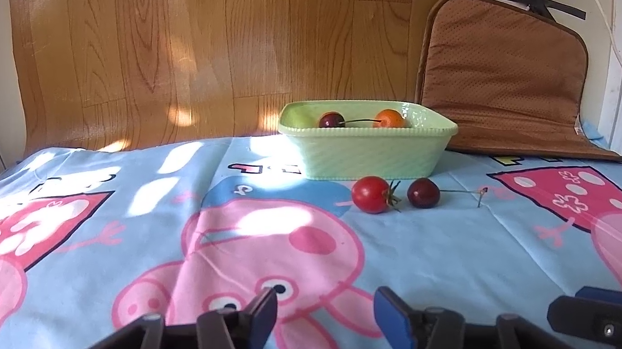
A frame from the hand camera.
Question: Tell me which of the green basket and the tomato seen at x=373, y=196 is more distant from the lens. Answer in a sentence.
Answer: The green basket is further away.

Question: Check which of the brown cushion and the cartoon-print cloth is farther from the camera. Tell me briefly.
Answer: The brown cushion, by depth.

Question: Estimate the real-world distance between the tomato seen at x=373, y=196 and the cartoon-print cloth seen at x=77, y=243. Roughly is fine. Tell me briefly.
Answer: ~10 inches

